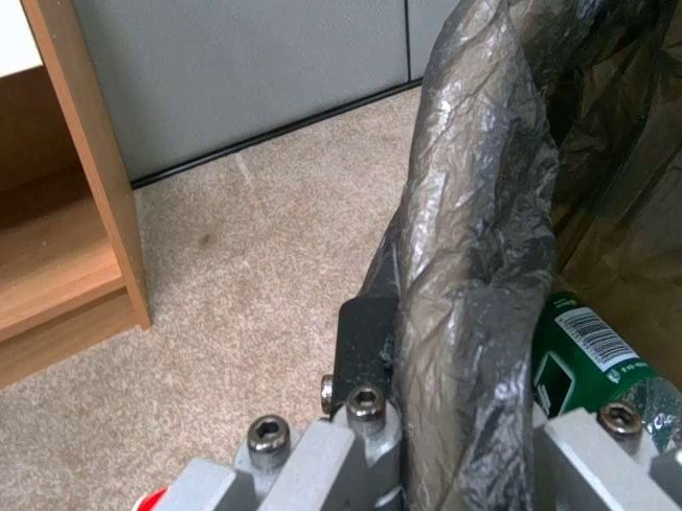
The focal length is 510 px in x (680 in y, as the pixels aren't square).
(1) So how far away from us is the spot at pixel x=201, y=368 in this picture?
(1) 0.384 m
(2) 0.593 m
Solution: 2
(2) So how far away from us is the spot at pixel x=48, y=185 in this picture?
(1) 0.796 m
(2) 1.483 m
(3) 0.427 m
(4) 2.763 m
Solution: 1
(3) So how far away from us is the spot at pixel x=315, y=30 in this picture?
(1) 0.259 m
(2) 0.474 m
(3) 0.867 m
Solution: 3
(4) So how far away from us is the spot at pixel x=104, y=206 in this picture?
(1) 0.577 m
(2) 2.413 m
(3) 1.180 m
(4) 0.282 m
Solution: 1
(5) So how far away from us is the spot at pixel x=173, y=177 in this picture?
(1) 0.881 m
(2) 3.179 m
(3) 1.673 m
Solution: 1
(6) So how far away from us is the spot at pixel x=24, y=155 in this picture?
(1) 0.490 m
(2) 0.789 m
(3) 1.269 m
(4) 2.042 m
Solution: 2
